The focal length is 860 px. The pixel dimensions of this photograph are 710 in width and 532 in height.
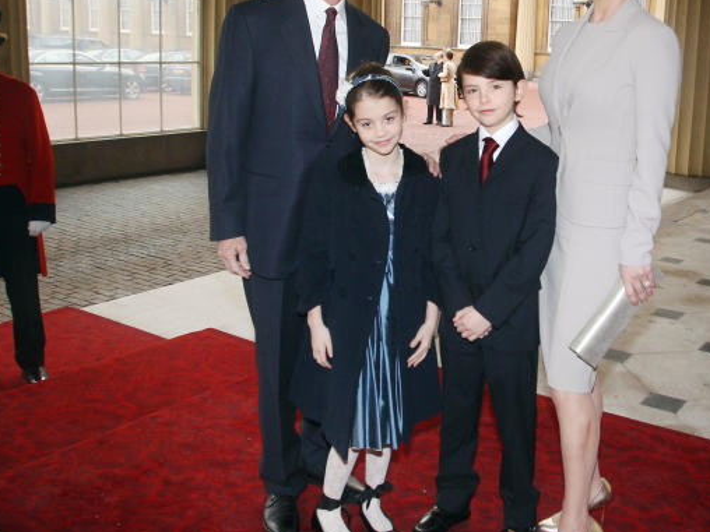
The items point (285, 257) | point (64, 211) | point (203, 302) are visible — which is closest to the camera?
point (285, 257)

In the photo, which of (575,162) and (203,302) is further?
(203,302)

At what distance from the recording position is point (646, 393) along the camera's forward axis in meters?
3.62

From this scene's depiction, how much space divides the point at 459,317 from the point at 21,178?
237 centimetres

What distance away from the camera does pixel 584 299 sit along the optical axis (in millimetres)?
2031

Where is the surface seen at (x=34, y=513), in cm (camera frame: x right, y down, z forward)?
(-87, 68, 251)

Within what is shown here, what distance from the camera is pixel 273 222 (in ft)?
7.58

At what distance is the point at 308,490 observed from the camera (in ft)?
8.89

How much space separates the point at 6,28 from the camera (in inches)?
321

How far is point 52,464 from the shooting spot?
279cm

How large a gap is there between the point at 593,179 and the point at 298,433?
121 centimetres

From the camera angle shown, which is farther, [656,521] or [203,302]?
[203,302]

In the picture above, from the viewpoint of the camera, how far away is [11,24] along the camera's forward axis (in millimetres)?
8170

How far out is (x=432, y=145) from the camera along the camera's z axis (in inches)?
464

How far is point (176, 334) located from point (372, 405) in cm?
244

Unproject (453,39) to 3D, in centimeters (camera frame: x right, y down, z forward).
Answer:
(349, -802, 3004)

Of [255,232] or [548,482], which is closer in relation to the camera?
[255,232]

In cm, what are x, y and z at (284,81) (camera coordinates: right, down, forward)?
(-18, -49, 227)

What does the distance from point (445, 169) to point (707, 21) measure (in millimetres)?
8669

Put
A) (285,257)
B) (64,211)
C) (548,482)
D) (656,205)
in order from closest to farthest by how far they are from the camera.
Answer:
(656,205), (285,257), (548,482), (64,211)

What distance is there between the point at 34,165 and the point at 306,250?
2.03m

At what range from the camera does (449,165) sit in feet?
7.19

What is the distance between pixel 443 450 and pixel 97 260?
4209mm
